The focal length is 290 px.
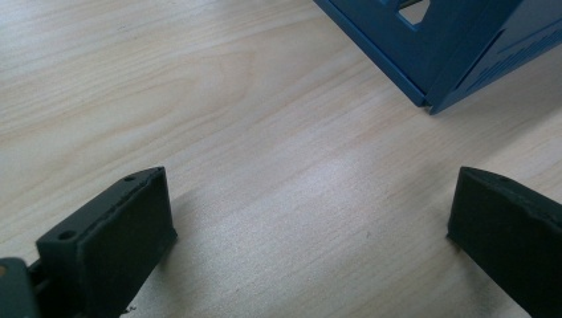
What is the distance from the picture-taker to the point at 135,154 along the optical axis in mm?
112

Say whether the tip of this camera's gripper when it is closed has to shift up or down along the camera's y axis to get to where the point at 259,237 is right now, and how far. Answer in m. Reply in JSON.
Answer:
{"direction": "down", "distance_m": 0.019}

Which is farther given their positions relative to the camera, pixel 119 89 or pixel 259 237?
pixel 119 89

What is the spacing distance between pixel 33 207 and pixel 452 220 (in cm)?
14.4

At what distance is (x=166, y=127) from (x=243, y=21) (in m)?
0.069

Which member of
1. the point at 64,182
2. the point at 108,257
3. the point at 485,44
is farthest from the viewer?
the point at 64,182

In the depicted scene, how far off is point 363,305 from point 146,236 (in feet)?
0.220

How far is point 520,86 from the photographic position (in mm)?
125

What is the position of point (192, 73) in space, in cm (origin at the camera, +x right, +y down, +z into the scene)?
(-4.0, -3.9, 13.1)

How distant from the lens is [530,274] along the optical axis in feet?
0.202

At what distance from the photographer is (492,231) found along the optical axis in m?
0.070

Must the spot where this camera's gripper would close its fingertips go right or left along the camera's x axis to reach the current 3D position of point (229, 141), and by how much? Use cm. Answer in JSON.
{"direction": "left", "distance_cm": 3.0}

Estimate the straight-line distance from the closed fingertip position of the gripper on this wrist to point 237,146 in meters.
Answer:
0.029

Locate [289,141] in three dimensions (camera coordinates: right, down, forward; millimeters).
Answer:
(3, -7, 114)

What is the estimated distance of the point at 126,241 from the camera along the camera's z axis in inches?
2.54

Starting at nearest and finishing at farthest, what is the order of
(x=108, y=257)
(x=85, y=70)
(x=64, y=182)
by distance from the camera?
(x=108, y=257) < (x=64, y=182) < (x=85, y=70)

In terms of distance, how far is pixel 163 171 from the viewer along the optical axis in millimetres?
82

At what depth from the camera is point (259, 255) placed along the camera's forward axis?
9.5 centimetres

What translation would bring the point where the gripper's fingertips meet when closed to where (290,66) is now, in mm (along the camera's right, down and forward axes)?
(-5, -50, 18)

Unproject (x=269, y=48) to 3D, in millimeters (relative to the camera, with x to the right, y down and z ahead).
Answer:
(-5, -53, 137)

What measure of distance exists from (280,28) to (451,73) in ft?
0.270

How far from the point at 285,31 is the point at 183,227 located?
10.4cm

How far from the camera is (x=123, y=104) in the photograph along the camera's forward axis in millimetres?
123

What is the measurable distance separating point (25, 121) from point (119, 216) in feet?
0.316

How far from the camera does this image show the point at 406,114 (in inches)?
4.71

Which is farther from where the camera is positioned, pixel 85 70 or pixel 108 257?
pixel 85 70
